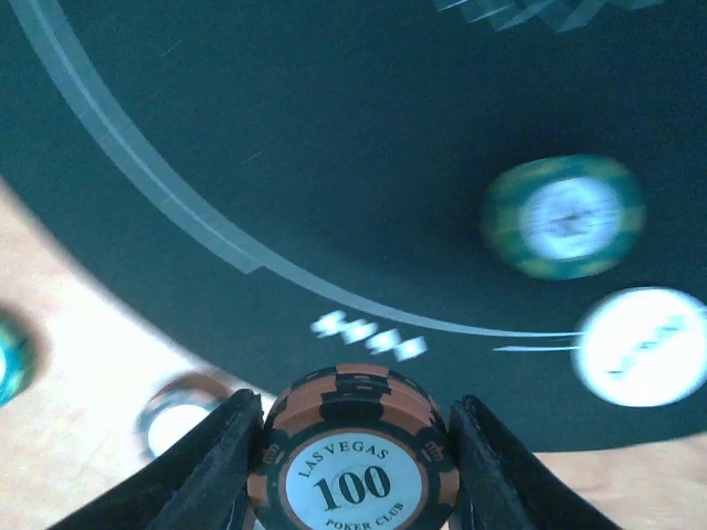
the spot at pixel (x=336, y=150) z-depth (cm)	15.8
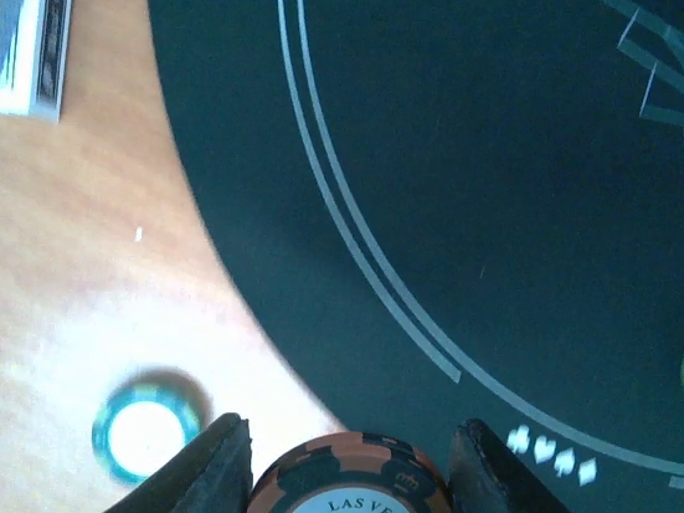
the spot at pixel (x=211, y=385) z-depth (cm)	18.6
